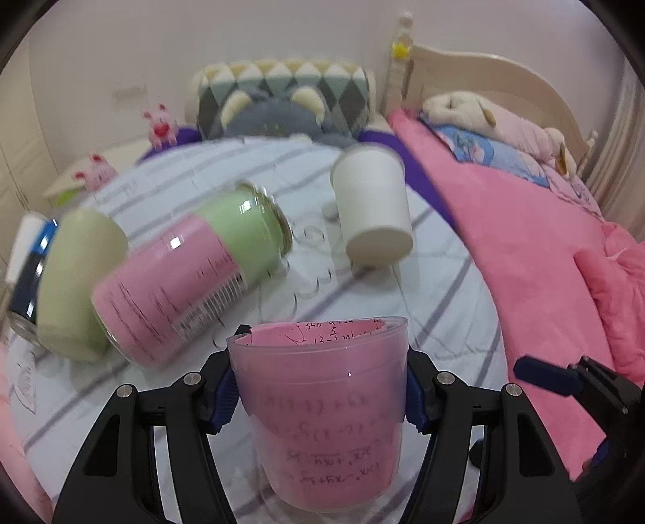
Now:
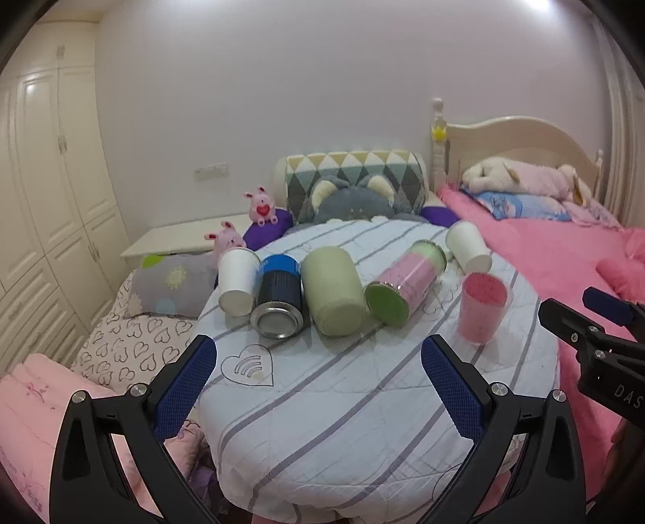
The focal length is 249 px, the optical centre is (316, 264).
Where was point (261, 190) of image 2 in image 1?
[161, 107]
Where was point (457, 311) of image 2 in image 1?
hidden
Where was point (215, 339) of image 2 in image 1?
[11, 339]
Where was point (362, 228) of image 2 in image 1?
[218, 154]
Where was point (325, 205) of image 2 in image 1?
[235, 121]
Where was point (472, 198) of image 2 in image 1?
[430, 130]
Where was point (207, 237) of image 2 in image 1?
[74, 176]
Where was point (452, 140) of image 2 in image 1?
[417, 61]
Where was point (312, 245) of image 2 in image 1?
[139, 184]
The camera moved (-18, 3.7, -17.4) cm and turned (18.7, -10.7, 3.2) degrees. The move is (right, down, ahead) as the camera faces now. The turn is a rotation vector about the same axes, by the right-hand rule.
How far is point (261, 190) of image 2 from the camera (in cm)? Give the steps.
Match in image 1: (161, 107)
Lens distortion: too large to triangulate
Depth ≈ 97.4 cm
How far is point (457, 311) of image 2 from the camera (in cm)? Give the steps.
Match in image 1: hidden, so can't triangulate
Depth ≈ 29.7 cm
